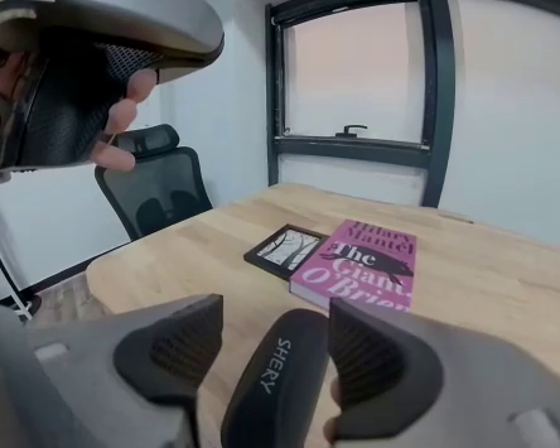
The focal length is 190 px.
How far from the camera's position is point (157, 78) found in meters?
0.07

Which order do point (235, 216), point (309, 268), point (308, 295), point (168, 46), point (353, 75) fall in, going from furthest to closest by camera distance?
point (353, 75), point (235, 216), point (309, 268), point (308, 295), point (168, 46)

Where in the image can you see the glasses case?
(269, 391)

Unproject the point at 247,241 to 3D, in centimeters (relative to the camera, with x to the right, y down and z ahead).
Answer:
(-7.0, 3.9, 41.5)

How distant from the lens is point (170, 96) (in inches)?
45.59

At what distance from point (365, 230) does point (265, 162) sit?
36.15 inches

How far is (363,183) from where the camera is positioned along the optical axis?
0.97 m

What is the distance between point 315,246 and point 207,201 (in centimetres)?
76.2

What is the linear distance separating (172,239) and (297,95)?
1054 millimetres

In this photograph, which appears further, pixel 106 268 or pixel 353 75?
pixel 353 75

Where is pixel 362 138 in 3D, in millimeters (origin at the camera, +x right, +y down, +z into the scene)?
(432, -436, 879)

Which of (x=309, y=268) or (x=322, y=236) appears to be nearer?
(x=309, y=268)

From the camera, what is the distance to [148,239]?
1.367ft

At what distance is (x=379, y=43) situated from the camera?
621 millimetres

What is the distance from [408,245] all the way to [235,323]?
326 mm

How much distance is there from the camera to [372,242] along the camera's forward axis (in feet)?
1.12

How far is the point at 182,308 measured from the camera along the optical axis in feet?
0.28

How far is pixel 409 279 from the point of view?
24.9 cm
